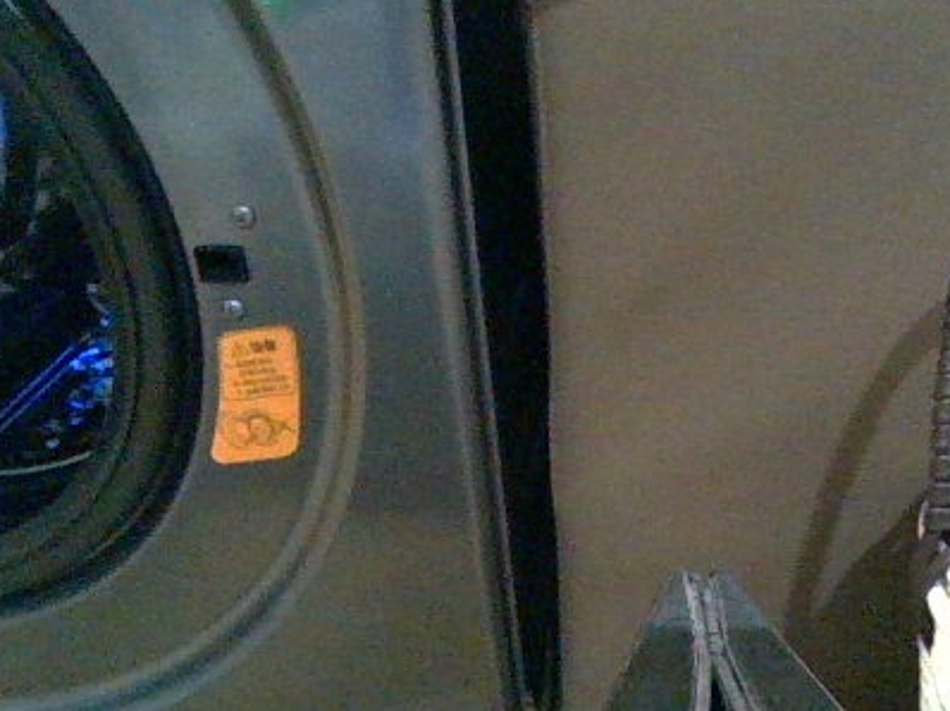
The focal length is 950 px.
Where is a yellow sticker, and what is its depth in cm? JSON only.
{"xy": [254, 397], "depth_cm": 37.7}
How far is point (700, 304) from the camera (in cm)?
36.8
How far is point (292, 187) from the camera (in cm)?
33.1
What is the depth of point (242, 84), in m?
0.312
